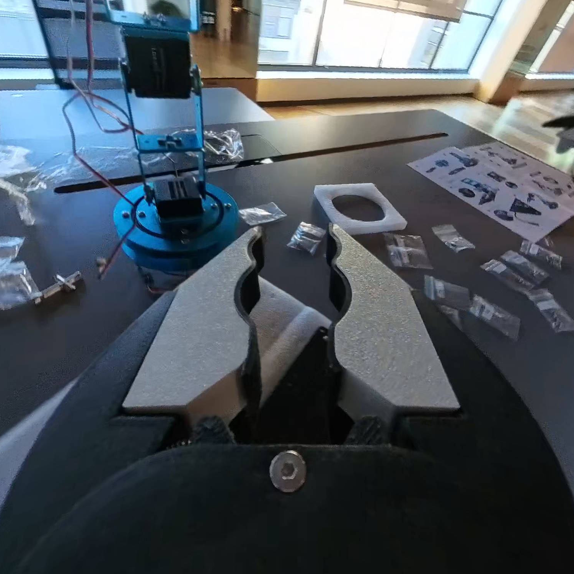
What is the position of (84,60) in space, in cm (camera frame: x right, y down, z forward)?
(-120.5, -136.0, 176.4)

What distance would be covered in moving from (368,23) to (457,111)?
6.675ft

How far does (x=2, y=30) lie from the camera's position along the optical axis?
2.275m

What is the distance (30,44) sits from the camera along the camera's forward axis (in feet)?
7.878

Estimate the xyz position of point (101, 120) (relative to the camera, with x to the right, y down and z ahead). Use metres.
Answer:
(-0.843, -0.769, 1.376)

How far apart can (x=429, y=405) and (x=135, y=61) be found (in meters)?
0.268

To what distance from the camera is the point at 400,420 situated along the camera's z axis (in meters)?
0.065

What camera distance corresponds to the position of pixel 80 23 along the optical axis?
1.680 meters

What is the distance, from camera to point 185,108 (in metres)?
1.601

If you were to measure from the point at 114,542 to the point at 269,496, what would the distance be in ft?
0.072

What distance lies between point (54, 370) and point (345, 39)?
15.828ft

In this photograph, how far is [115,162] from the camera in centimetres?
48.2

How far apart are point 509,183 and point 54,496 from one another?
80.5 cm

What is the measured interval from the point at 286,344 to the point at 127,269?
198mm

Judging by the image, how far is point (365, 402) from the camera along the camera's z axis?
0.069 m

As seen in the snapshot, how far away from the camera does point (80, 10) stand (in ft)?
5.406

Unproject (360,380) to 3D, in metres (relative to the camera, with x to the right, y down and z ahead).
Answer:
(0.017, 0.020, 0.070)

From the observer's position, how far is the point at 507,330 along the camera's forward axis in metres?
0.371
